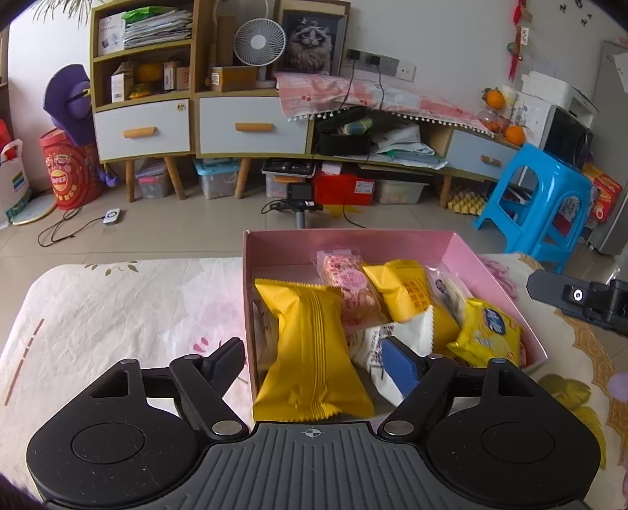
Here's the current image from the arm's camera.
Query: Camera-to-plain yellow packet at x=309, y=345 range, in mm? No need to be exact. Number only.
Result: 171
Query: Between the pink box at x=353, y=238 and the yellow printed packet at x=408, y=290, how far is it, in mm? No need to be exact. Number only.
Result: 92
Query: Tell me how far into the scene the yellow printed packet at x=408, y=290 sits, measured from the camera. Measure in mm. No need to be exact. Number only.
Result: 246
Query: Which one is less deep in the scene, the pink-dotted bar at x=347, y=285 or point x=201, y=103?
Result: pink-dotted bar at x=347, y=285
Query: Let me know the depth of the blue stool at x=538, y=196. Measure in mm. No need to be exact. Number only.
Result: 803
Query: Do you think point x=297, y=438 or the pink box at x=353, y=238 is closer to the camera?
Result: point x=297, y=438
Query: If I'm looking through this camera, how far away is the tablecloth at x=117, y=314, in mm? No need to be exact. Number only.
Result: 238
